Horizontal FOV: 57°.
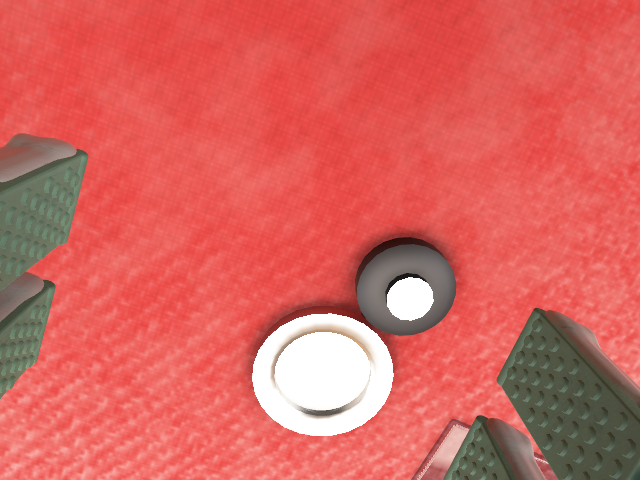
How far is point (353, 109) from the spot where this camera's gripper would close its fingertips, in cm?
28.0

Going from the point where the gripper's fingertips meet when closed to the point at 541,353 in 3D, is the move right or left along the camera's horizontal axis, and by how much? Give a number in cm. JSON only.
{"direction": "right", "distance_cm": 5.4}

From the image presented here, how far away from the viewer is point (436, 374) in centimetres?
45.1

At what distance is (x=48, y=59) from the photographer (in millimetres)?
366

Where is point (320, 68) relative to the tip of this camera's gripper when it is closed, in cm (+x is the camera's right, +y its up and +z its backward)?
(0.8, 13.2, -24.7)

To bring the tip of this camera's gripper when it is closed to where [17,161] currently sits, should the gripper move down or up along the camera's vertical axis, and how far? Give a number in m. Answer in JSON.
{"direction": "up", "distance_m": 0.036}

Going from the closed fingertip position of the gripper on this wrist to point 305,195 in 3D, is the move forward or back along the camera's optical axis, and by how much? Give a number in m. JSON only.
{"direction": "forward", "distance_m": 0.274}

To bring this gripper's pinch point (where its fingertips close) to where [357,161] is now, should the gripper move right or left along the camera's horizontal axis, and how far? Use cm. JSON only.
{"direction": "right", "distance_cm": 3.3}

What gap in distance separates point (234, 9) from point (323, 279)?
189 mm

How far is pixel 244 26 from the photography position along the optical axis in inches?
14.34

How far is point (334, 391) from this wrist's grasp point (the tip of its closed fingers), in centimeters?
33.6

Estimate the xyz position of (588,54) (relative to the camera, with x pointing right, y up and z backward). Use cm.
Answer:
(17.2, 11.9, -37.7)

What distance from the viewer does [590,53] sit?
1.237 feet

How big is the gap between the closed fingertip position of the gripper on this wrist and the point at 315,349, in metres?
0.316

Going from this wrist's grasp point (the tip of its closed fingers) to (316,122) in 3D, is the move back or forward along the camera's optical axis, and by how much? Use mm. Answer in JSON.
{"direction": "forward", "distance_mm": 258}

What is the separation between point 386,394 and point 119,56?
29.8cm

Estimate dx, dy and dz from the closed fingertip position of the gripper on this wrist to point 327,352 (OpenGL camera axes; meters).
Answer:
(0.013, -0.061, -0.311)

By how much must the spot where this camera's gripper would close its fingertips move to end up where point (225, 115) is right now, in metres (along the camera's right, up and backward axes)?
(-0.054, 0.103, -0.255)

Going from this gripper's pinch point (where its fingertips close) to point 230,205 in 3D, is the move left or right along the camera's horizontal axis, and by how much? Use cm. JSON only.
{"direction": "left", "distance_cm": 5.3}

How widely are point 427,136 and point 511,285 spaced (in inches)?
5.06
